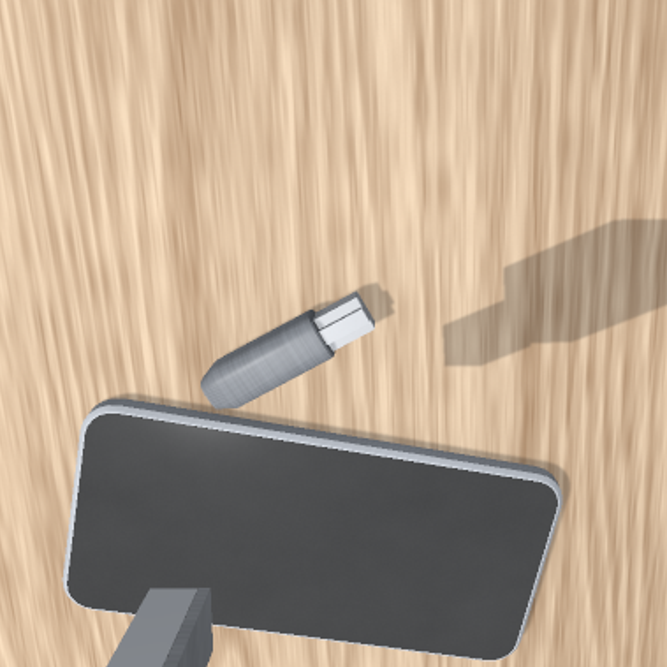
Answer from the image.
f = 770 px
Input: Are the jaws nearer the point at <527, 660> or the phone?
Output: It's the phone.
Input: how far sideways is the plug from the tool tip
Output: Should be 44 millimetres to the left.
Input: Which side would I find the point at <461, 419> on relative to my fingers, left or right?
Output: My answer: right.
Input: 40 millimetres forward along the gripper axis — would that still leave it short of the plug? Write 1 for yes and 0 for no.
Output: 1
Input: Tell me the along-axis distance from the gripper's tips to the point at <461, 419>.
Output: Looks like 107 millimetres.
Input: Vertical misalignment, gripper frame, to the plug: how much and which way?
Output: 29 millimetres up.
